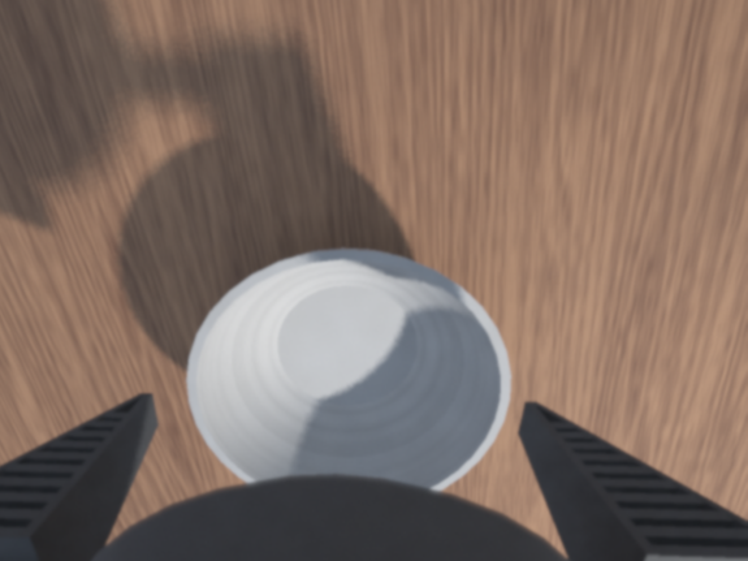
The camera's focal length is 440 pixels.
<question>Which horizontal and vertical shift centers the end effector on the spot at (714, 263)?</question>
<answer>Move the gripper 13.2 centimeters right and 2.6 centimeters up.</answer>
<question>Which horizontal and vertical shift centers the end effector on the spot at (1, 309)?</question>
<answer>Move the gripper 13.1 centimeters left and 0.4 centimeters up.</answer>
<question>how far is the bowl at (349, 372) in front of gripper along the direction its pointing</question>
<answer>4.8 centimeters from the fingertips.</answer>
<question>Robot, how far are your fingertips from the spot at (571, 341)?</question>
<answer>approx 10.3 centimeters</answer>
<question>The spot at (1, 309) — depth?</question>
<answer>About 17.1 centimeters.</answer>
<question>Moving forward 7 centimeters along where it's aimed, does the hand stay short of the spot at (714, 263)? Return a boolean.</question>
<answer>False</answer>
